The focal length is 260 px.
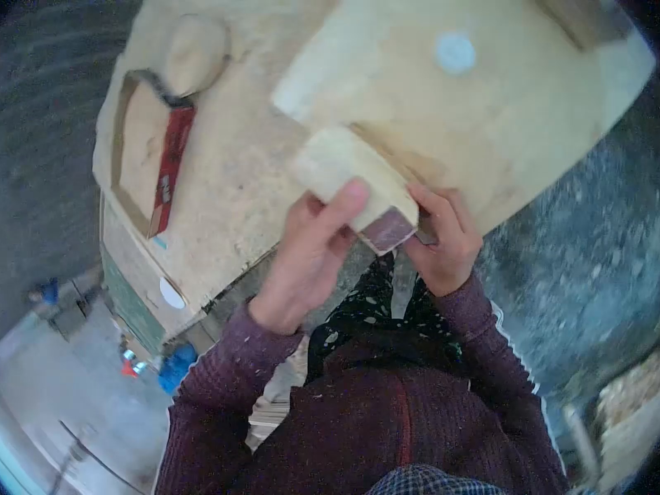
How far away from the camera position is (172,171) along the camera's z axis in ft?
1.344

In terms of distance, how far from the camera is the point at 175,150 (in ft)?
1.215

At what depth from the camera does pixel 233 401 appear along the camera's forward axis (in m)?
0.231

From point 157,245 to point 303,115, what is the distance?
22.88 inches

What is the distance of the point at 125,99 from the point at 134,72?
7.9 centimetres

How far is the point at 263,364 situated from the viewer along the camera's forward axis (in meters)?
0.215

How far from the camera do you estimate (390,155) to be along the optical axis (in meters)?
0.257

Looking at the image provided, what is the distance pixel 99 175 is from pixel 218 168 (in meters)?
0.593

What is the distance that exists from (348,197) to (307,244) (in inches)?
1.81

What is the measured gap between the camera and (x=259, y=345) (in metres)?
0.203

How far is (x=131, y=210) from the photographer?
0.521m

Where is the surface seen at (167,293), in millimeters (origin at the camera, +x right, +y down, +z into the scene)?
(-518, 147, 684)

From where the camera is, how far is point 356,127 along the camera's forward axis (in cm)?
25.0

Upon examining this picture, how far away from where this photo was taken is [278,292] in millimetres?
198

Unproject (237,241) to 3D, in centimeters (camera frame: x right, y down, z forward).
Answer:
(-17.0, -1.1, 44.9)

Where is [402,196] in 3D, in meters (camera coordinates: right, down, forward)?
(0.067, -0.047, 0.225)
